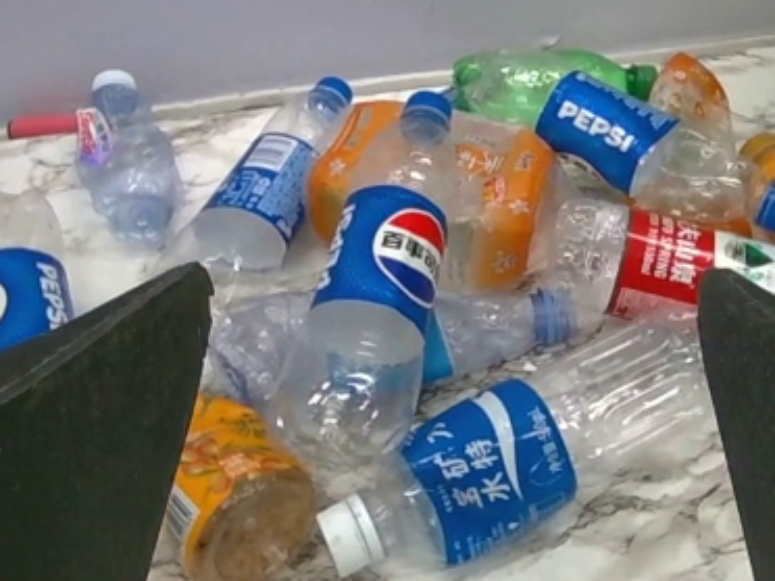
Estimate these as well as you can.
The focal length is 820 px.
Sideways direction to move the gripper away from the bottle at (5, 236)?
A. right
B. left
Answer: A
Toward which side of the frame must the blue label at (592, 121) be moved to get to the bottle? Pick left or right.
A. left
B. right
Answer: A
